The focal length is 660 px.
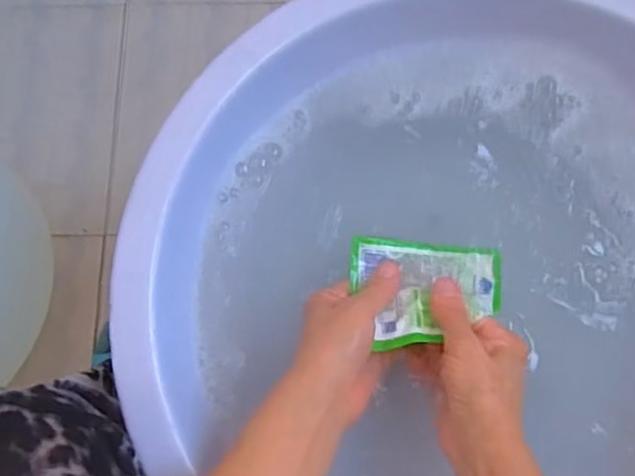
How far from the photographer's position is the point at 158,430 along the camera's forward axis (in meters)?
0.375

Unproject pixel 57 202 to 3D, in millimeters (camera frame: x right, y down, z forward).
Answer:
(-300, -41, 766)

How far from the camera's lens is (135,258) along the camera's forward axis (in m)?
0.394

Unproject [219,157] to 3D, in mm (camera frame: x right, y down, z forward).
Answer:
(-65, -53, 437)

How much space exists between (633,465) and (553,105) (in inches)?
9.54

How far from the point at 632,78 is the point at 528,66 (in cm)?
7.0

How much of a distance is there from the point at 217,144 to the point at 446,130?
162 mm

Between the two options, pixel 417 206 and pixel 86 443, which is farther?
pixel 417 206

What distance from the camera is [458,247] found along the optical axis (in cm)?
46.1

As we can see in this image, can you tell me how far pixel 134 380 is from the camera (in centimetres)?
38.1

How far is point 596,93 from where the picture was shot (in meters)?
0.464

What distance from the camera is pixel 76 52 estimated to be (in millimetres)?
820

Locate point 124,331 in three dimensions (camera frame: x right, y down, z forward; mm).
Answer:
(-113, 55, 387)

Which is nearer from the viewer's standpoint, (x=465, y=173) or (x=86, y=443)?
(x=86, y=443)

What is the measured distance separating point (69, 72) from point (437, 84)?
528 millimetres

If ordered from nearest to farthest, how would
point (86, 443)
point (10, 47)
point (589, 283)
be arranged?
point (86, 443)
point (589, 283)
point (10, 47)

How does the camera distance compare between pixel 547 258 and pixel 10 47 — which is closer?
pixel 547 258

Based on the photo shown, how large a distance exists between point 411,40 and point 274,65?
106 millimetres

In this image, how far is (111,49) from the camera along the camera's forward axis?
0.822 metres

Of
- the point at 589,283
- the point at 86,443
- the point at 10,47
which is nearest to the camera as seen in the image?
the point at 86,443

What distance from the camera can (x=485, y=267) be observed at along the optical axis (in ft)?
1.496

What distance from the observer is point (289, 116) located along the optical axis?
473 millimetres

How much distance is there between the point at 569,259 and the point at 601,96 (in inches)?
4.62
